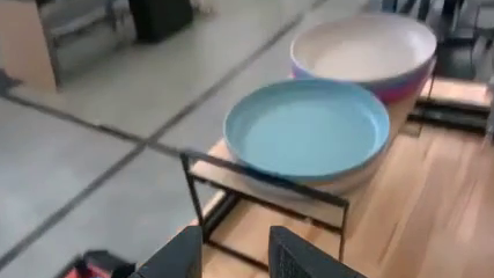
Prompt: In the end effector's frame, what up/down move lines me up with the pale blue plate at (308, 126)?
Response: 43 millimetres down

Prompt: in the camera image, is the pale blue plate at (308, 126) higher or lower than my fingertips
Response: Higher

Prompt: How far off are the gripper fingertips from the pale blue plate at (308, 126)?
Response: Roughly 379 millimetres

